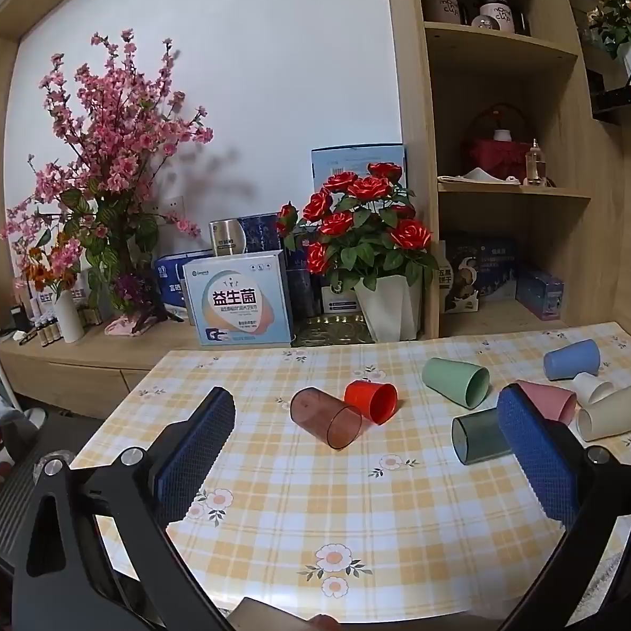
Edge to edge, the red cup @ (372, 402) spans 5.8 cm.
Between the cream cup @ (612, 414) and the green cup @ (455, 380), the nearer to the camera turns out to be the cream cup.
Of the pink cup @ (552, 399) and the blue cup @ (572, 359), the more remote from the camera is the blue cup.
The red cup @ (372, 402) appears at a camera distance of 46.9 cm.
